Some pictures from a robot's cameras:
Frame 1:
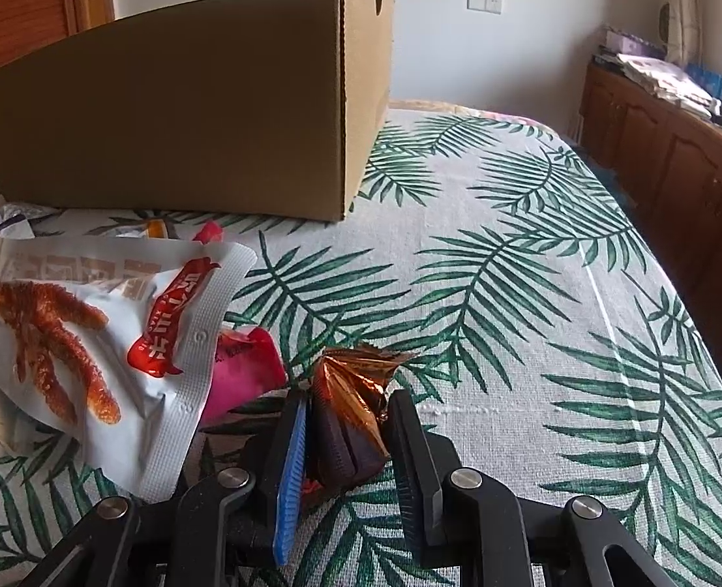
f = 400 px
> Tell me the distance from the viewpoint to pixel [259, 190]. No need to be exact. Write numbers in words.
Twenty-one centimetres
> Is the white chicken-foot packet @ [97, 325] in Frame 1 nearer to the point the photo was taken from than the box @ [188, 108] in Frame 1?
Yes
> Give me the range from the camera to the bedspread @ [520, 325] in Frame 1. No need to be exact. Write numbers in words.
Sixteen centimetres
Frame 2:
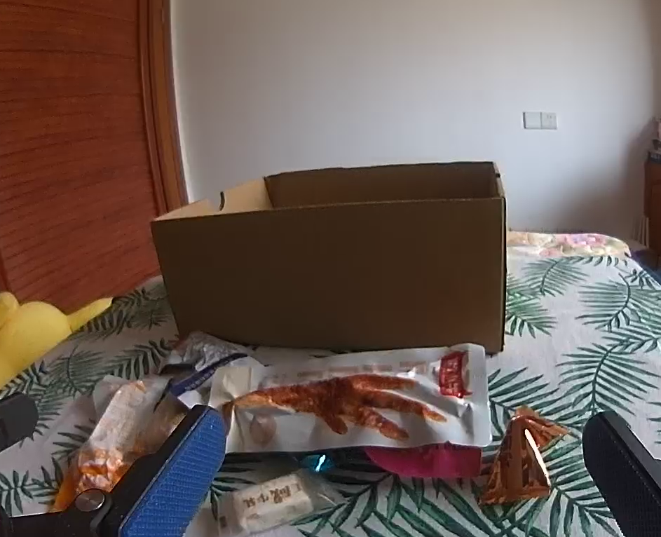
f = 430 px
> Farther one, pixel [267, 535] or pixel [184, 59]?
Pixel [184, 59]
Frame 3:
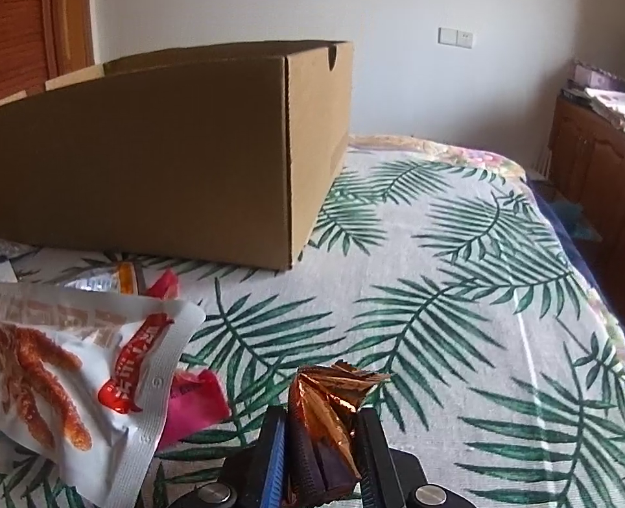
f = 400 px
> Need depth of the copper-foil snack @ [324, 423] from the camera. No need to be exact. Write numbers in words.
Ten centimetres
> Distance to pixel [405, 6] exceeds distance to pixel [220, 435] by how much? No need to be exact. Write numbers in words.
One hundred fifty-one centimetres
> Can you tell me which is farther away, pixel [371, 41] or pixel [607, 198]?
Pixel [371, 41]
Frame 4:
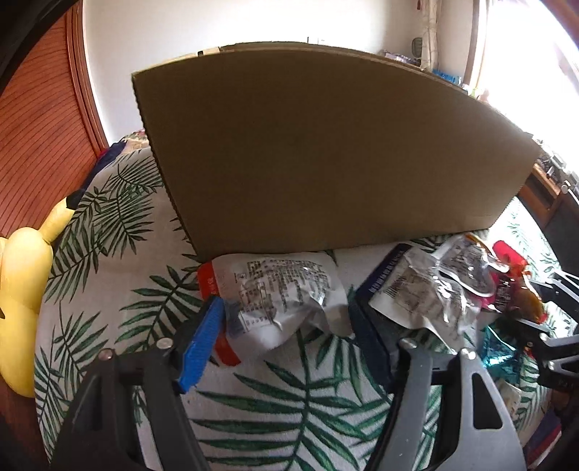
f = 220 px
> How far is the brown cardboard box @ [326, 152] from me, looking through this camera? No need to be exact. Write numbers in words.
Nine centimetres
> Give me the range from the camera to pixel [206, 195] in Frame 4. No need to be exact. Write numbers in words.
Ten centimetres
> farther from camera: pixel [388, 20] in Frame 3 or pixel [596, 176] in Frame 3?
Pixel [388, 20] in Frame 3
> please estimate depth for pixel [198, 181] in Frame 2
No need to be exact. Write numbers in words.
Two hundred forty-three centimetres
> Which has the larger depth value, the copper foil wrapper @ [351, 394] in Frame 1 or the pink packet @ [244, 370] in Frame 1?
The pink packet
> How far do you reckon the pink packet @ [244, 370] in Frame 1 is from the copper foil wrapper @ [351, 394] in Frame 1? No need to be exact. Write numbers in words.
Five centimetres
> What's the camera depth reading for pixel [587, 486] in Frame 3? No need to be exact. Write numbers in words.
Eleven centimetres
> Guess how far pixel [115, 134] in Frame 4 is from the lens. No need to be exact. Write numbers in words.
One hundred thirty-eight centimetres
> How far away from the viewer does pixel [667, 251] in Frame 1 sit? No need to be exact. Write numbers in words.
One hundred fifteen centimetres
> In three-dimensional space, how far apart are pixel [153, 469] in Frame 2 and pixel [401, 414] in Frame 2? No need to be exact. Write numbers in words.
Fifteen centimetres
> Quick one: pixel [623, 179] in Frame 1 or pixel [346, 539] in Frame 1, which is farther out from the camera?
Pixel [623, 179] in Frame 1
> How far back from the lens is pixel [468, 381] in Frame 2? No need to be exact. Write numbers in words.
Twenty-two centimetres
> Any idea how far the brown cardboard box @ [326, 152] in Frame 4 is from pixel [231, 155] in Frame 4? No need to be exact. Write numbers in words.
Four centimetres
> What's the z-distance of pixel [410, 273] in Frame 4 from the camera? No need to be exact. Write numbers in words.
Thirteen centimetres
